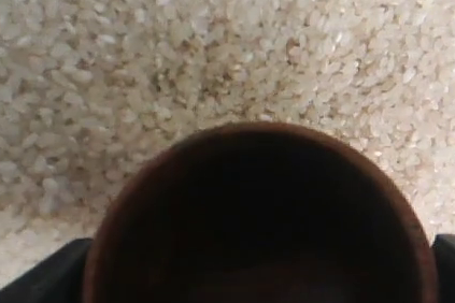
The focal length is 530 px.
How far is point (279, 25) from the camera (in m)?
0.156
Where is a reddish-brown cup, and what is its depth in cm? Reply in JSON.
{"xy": [260, 287], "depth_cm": 14.9}
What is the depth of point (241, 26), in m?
0.154
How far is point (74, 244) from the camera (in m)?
0.114
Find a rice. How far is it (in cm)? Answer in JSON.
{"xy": [76, 45], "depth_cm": 13.4}
